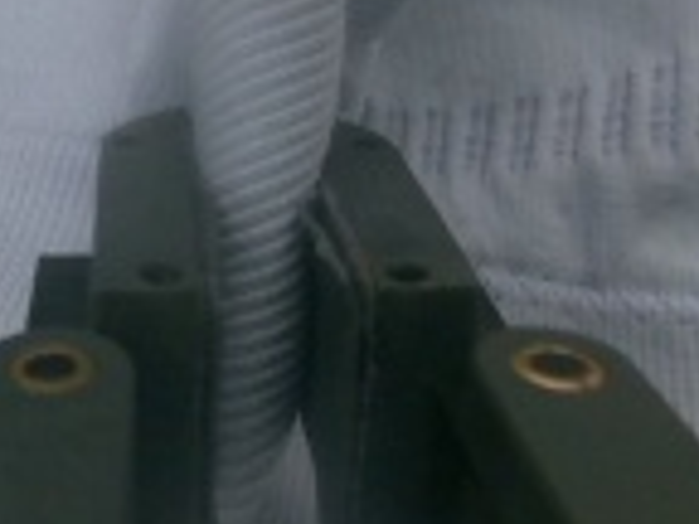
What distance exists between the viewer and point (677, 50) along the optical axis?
153mm

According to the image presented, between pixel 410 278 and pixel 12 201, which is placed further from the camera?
pixel 12 201

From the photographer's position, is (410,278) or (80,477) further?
(410,278)

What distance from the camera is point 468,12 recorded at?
0.537ft

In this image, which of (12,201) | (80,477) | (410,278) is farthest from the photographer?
(12,201)

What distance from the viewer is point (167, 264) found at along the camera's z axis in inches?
3.14

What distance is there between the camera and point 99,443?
0.063m

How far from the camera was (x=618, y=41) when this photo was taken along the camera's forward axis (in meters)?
0.157

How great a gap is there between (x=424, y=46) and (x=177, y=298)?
9.6 cm

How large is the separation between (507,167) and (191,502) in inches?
3.46

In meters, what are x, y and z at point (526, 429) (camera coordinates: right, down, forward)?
(0.010, 0.010, 0.068)

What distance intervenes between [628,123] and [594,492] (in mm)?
98

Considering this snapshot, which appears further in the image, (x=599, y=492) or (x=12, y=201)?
(x=12, y=201)

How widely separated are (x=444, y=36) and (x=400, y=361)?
93mm

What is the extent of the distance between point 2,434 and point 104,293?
0.016m

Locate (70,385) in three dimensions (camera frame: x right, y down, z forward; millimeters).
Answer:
(-18, 8, 67)

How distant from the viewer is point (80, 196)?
0.148 meters

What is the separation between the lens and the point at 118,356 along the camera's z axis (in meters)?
0.071

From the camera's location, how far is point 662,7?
0.155 metres

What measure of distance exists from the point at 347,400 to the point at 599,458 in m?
0.022

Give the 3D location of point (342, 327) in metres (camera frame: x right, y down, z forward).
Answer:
(-0.001, 0.005, 0.083)

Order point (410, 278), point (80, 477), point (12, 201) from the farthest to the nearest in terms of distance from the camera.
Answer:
point (12, 201) → point (410, 278) → point (80, 477)

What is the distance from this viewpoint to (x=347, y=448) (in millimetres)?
83
